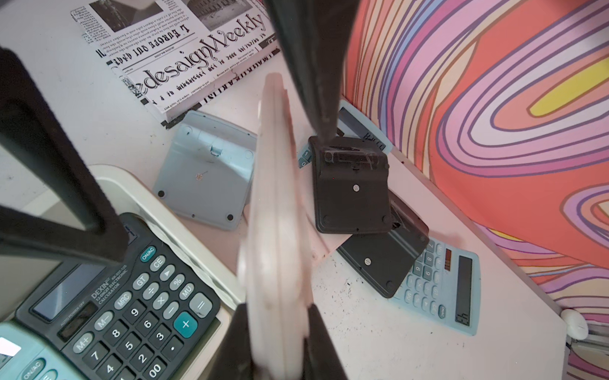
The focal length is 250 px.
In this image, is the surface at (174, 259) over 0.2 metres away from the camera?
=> yes
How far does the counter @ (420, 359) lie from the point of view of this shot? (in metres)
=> approximately 0.402 metres
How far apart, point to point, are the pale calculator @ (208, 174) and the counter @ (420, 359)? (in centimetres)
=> approximately 40.3 centimetres
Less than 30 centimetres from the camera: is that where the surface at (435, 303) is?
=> no
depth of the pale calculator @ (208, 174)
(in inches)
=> approximately 13.1 inches
